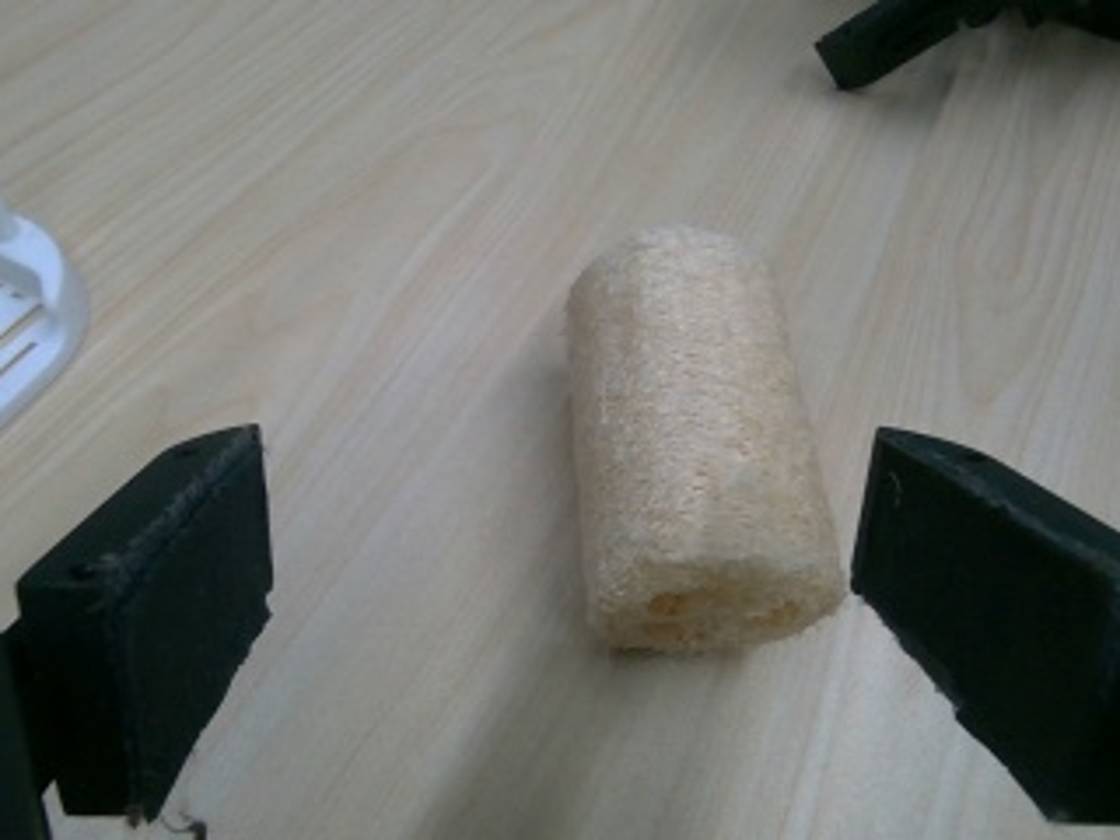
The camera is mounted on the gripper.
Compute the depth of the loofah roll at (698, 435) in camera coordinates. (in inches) 5.5 in
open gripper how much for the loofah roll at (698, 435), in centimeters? 4.8 cm
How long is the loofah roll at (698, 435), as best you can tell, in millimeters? 89 mm
